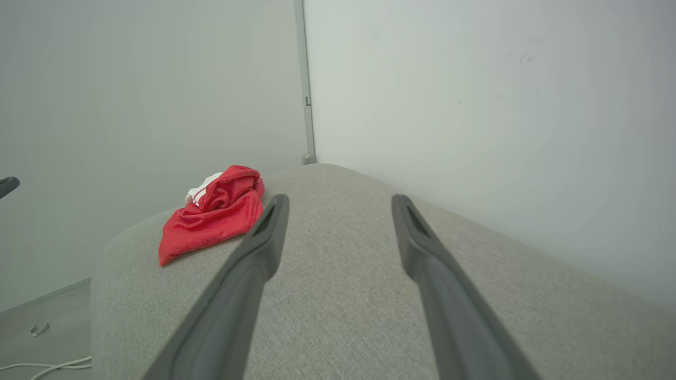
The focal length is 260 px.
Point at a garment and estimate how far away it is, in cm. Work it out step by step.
Location: (203, 225)
Edge pixels: (159, 260), (262, 181)
Span in pixels = sqrt((262 - 159)**2 + (260 - 181)**2) = 130 px
Actual span ~ 19.6 cm
Distance from the camera = focal length * actual span / span in pixels = 260 * 19.6 / 130 = 39.2 cm
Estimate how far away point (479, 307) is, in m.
0.061
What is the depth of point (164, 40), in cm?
64.0
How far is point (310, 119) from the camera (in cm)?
98.1
